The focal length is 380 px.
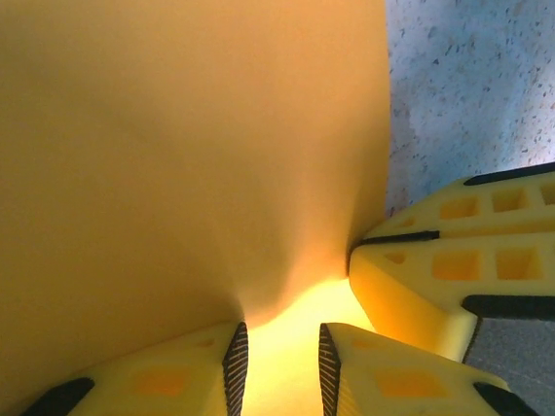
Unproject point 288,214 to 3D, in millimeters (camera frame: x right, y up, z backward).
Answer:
(3, -1, -88)

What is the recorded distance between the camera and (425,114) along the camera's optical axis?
4.16 inches

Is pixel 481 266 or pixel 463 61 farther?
pixel 463 61

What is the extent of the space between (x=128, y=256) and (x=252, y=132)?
3.3 cm

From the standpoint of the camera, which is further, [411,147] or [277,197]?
[411,147]

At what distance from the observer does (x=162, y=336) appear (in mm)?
79

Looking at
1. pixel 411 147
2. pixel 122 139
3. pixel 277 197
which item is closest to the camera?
pixel 122 139

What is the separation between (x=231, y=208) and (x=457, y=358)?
0.06 m

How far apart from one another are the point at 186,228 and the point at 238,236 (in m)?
0.01

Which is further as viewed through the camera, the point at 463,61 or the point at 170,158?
the point at 463,61

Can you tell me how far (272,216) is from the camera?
8.5cm

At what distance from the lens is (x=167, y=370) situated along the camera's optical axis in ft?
0.23

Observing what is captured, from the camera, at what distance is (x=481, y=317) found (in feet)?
0.23

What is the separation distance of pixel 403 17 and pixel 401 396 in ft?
0.26

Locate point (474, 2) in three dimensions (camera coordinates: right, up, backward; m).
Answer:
(0.053, 0.056, -0.101)

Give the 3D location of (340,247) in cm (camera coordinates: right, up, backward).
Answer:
(1.7, -1.1, -10.4)

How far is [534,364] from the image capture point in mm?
70

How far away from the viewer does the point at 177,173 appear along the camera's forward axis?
68 millimetres

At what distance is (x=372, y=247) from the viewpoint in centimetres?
10.0

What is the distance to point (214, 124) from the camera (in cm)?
6.9

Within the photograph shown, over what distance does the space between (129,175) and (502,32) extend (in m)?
0.12

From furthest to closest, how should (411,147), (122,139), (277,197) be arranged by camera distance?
(411,147) → (277,197) → (122,139)

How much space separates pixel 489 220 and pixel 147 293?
7.9 cm
